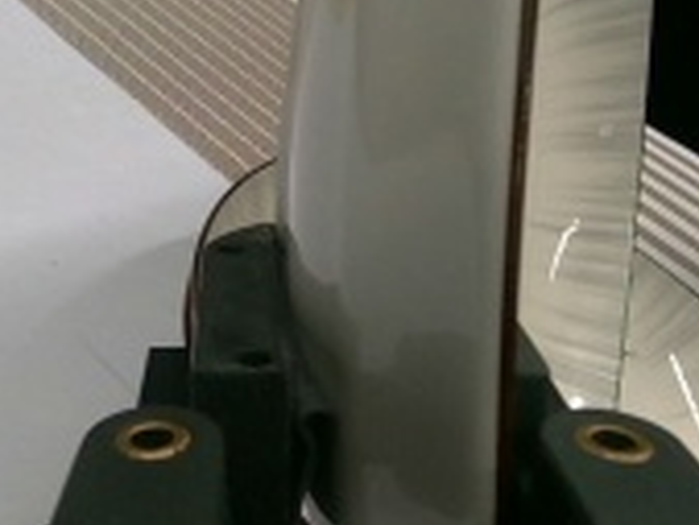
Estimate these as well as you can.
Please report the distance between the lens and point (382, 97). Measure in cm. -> 7.4 cm
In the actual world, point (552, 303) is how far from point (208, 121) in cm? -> 17.3 cm
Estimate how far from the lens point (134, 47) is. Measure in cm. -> 36.0 cm
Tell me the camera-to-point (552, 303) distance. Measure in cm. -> 21.2 cm
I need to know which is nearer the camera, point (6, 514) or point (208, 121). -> point (6, 514)
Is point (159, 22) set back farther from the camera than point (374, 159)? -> yes
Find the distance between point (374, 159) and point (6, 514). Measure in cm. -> 14.8 cm
